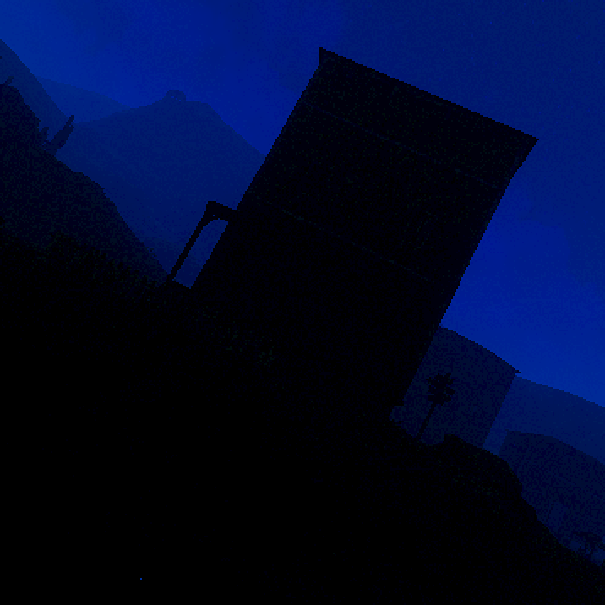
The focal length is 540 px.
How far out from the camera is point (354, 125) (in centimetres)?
1935

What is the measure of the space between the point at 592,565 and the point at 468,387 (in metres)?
28.8

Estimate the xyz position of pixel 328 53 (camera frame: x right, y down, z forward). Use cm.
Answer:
(98, -923, 1974)

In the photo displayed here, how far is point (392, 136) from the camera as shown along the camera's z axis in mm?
19130

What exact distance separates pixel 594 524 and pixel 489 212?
124 feet

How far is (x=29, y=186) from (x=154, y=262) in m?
12.5

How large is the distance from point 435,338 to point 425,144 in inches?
1102

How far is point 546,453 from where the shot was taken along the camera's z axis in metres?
45.4

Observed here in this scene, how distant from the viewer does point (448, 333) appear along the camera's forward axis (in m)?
44.7

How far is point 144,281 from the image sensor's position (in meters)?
13.2

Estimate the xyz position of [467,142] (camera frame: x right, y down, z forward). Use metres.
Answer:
(5.83, -5.67, 18.79)

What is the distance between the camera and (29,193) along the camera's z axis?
99.1 feet

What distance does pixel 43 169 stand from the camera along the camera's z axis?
32802 mm

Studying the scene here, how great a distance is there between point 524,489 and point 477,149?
118 ft

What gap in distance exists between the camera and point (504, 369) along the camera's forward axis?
4475 centimetres

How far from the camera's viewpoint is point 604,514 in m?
44.1

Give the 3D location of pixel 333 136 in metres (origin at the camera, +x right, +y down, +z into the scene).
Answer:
(1.14, -6.04, 19.37)
